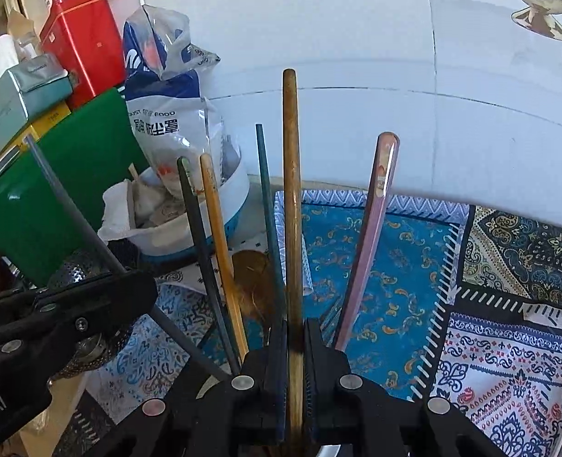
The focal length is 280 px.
camera-to-patterned tabletop @ 504,367 distance	6.9 inches
pink-handled utensil pixel	369,239
